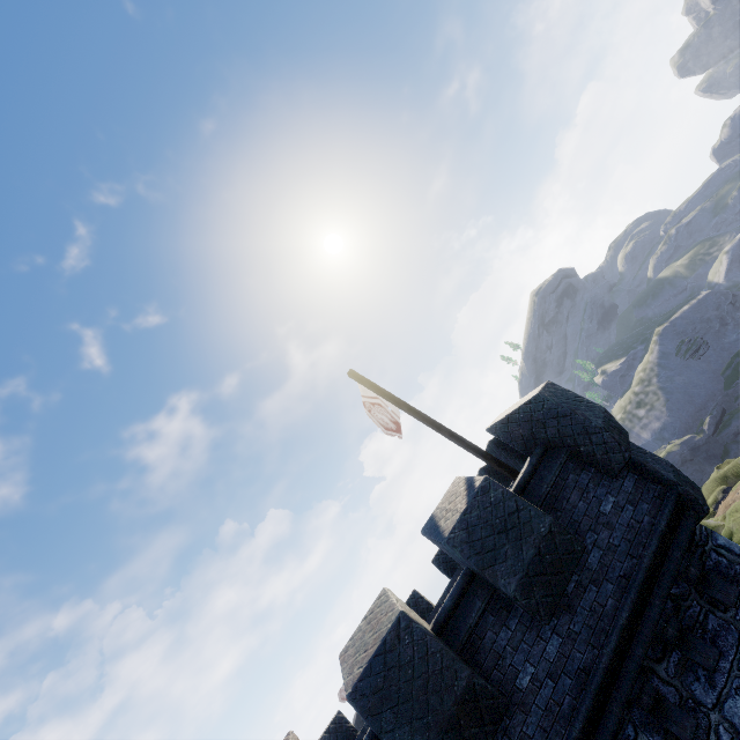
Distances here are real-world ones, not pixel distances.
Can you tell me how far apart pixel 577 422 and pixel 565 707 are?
13.7 feet

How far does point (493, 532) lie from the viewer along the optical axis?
5938 millimetres

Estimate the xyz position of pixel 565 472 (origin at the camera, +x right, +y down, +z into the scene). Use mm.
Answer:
(3553, 1855, 6707)

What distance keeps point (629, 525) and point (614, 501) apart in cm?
41

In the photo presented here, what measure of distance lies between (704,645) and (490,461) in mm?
4068

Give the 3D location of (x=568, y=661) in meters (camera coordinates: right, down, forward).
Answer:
(2.89, 4.26, 5.40)

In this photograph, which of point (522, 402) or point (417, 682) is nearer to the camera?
point (417, 682)

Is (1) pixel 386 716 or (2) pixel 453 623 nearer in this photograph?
(1) pixel 386 716

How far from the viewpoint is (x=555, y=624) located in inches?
222

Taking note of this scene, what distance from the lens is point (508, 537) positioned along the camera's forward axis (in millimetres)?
5871

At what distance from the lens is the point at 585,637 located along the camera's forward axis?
550 centimetres

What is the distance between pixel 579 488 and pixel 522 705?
3.35 meters

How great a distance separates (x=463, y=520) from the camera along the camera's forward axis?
609 cm

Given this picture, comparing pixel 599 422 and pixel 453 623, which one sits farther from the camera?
pixel 599 422

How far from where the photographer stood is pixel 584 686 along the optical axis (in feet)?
17.2

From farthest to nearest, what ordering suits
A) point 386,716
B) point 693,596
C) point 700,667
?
point 693,596 → point 700,667 → point 386,716

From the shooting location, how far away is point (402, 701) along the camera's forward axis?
5.07m

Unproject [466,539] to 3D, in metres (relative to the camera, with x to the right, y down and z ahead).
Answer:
(1.55, 2.72, 5.95)

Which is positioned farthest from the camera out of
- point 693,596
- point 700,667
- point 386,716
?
point 693,596

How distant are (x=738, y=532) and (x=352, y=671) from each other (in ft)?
155

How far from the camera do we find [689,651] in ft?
18.1

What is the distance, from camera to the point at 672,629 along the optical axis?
216 inches

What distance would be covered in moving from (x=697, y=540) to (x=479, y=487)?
3809 millimetres
